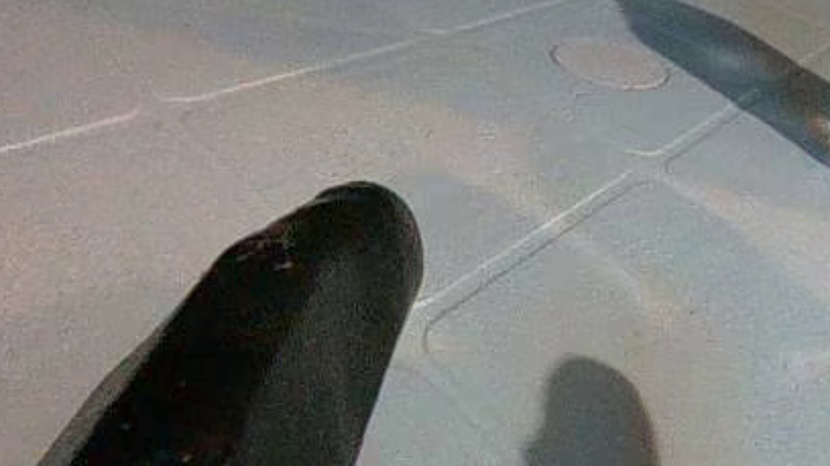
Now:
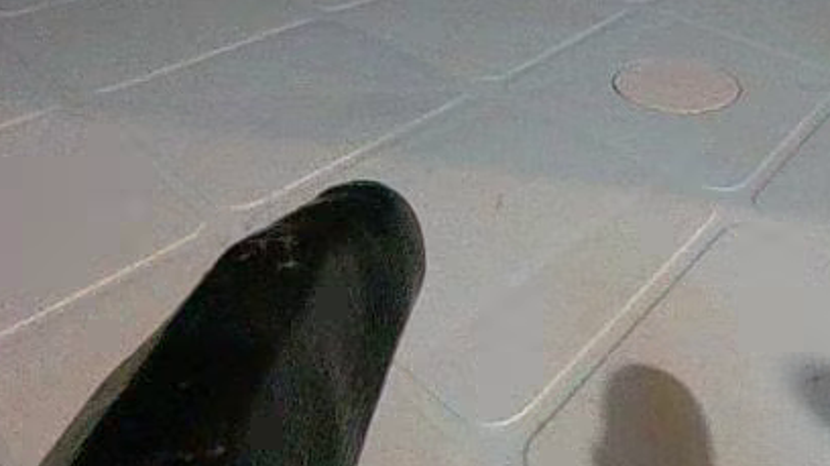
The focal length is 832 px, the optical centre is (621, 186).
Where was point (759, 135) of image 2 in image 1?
[679, 114]
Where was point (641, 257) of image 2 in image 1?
[555, 195]
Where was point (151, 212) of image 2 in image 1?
[88, 92]
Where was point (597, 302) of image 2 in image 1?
[508, 224]
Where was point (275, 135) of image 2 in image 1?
[219, 46]
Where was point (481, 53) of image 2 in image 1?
[429, 9]
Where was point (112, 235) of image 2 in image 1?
[46, 105]
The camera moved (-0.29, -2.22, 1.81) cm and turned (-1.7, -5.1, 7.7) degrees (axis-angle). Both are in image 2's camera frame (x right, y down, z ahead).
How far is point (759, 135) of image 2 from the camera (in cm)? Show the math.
Match in image 1: (679, 114)
Lens distortion: small
Corrected for the turn = (679, 114) rotated by (1.7, 5.1, -7.7) degrees = (742, 76)
Disparity in y = 76 - 135 = -59 px
Pixels from centre = 76 - 186 = -110 px
Depth = (focal length × move down - pixels from centre × move ahead) / disparity = (832 × (-2.22) - (-110) × 1.81) / (-59) = (-1847.04 - (-199.1)) / (-59) = -1647.94 / (-59) = 27.9 cm
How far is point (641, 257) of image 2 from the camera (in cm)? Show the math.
Match in image 1: (555, 195)
Lens distortion: small
Corrected for the turn = (555, 195) rotated by (1.7, 5.1, -7.7) degrees = (629, 174)
Disparity in y = 174 - 257 = -83 px
Pixels from centre = 174 - 186 = -12 px
Depth = (focal length × move down - pixels from centre × move ahead) / disparity = (832 × (-2.22) - (-12) × 1.81) / (-83) = (-1847.04 - (-21.72)) / (-83) = -1825.32 / (-83) = 22.0 cm
